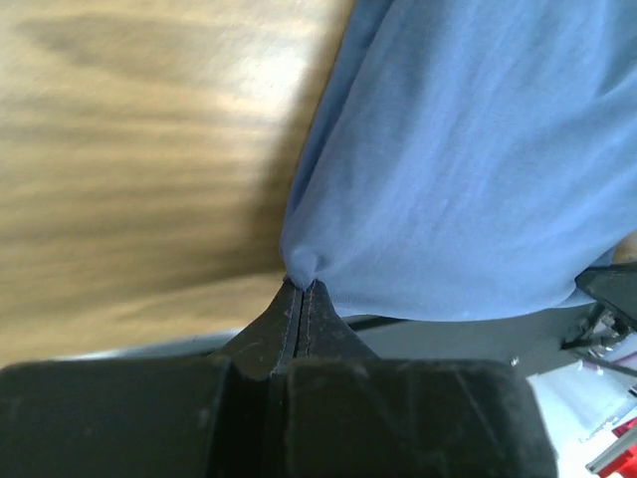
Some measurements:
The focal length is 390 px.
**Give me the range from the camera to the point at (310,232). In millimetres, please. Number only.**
144

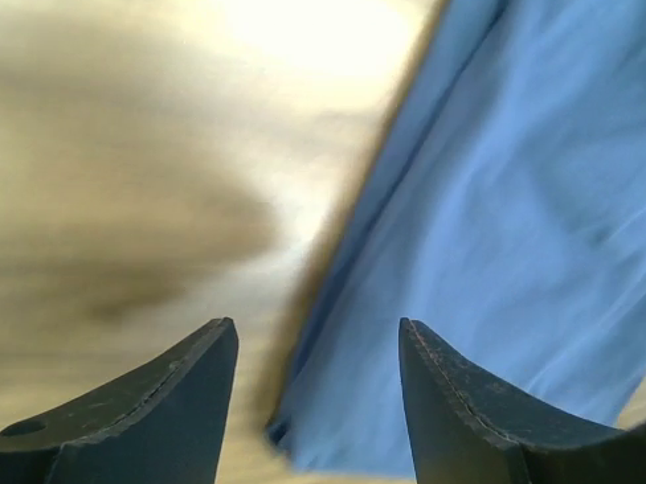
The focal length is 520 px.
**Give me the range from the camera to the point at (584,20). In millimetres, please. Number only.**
197

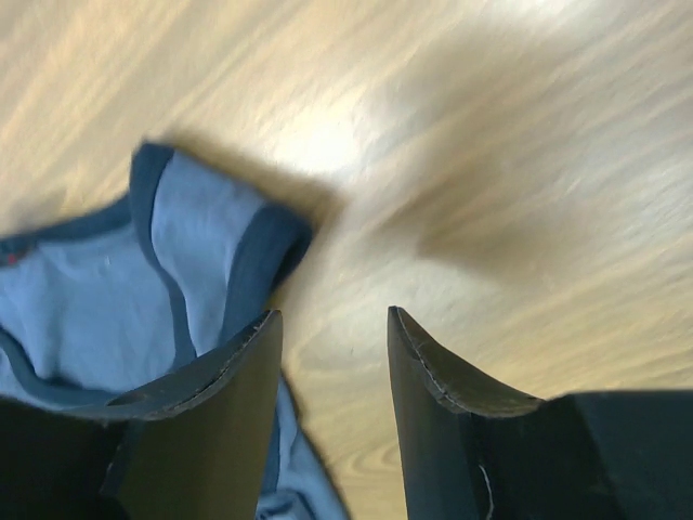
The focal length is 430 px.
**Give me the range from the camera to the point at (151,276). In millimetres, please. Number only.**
222

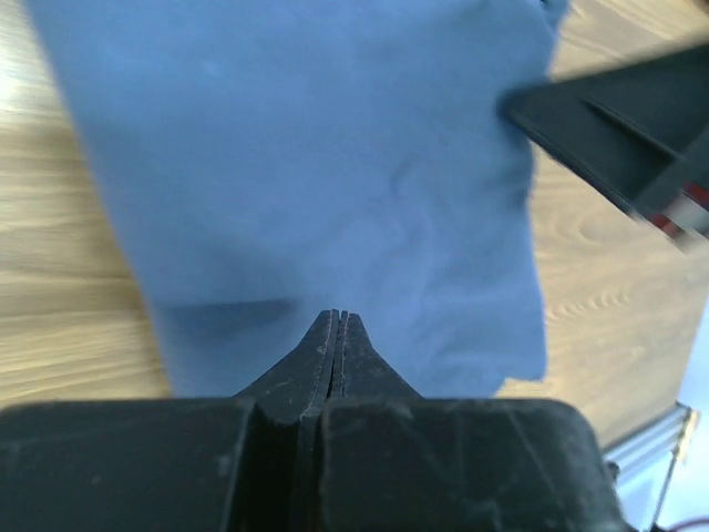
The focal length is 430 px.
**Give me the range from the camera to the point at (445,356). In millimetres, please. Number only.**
250

